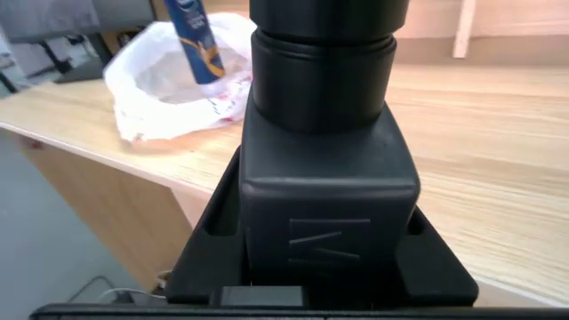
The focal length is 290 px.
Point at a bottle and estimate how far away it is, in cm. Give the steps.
Position in the image: (200, 66)
Edges: (184, 50), (214, 38)
Span in the image = sqrt((214 - 184)^2 + (50 - 38)^2) = 32 px
True span ≈ 5.4 cm
Distance = focal length * true span / span in the image = 290 * 5.4 / 32 = 48.9 cm
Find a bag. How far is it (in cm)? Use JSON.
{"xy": [164, 109], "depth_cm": 45.2}
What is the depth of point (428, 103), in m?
0.385
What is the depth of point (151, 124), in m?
0.437
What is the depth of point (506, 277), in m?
0.205
